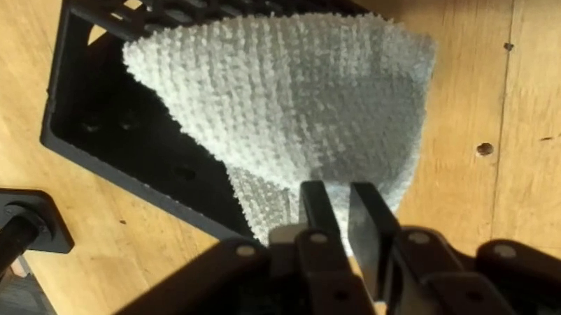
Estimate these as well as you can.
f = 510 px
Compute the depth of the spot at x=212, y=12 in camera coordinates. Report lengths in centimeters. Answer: 22.4
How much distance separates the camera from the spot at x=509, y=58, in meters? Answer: 0.293
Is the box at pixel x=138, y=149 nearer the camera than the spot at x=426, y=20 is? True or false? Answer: True
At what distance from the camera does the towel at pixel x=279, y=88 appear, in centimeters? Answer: 16.6
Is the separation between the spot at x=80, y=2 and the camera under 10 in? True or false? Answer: True
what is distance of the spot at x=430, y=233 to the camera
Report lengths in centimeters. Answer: 12.7
